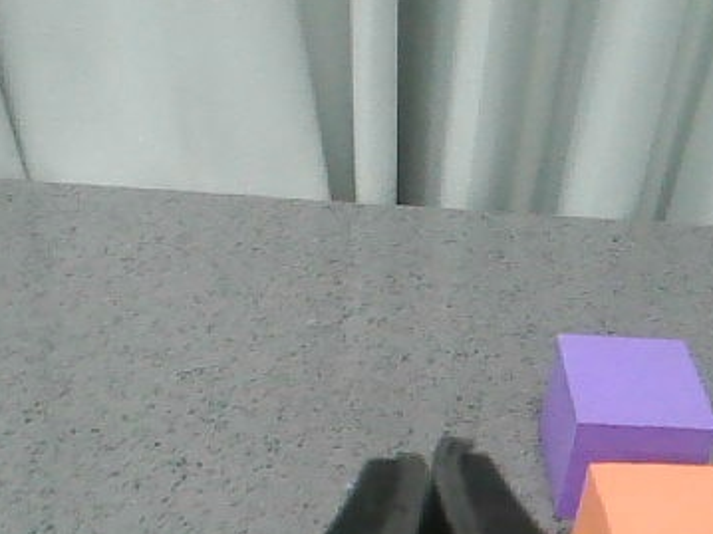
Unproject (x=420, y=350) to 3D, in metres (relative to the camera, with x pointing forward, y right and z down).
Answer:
(0.527, 0.035, 0.045)

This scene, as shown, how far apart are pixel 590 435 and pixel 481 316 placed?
6.25 inches

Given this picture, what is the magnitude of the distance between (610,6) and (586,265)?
15.8 cm

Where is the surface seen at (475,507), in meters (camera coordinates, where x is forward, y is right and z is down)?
(0.098, 0.012, 0.025)

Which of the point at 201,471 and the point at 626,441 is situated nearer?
the point at 626,441

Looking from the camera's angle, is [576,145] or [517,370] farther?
[576,145]

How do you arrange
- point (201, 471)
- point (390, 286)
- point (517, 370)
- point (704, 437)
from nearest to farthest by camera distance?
1. point (704, 437)
2. point (201, 471)
3. point (517, 370)
4. point (390, 286)

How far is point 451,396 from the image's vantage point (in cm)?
49.8

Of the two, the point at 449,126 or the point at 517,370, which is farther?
the point at 449,126

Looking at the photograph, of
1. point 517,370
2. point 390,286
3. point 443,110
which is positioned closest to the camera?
point 517,370

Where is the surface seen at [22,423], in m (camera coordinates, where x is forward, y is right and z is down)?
(0.473, -0.157, 0.074)

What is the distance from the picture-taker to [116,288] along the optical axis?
56.2 centimetres

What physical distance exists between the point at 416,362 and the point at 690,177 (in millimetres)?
273

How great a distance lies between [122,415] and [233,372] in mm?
59

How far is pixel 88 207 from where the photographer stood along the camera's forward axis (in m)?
0.631

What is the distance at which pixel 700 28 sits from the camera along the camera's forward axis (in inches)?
23.98

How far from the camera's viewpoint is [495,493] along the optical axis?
102mm

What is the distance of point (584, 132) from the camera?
0.636 meters

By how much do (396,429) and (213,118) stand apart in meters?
0.258

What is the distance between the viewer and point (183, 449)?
0.461m

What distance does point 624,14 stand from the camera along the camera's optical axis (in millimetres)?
584

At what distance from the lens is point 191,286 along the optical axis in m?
0.566

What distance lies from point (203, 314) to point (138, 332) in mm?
36
